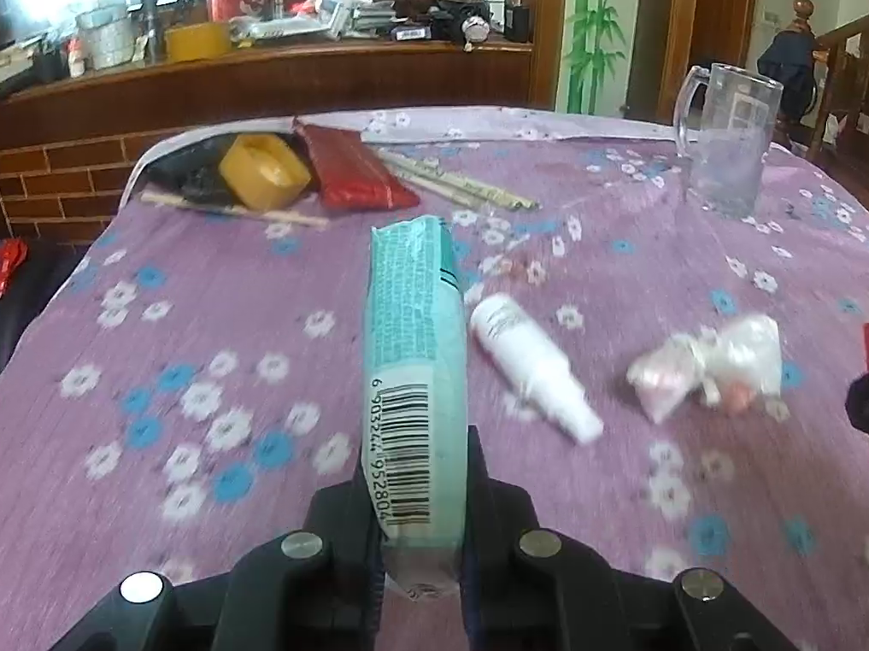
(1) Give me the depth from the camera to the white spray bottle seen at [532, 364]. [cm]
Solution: Approximately 25.8 cm.
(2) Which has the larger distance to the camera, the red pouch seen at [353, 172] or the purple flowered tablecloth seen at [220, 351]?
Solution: My answer is the red pouch.
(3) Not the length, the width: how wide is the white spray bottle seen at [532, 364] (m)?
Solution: Around 0.033 m, I'd say.
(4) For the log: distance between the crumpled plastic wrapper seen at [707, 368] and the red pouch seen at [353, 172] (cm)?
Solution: It's about 33.0 cm.
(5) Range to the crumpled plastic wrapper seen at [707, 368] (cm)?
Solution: The camera is 25.6 cm from the crumpled plastic wrapper seen at [707, 368].
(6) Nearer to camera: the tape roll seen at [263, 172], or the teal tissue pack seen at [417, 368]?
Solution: Pretty sure it's the teal tissue pack.
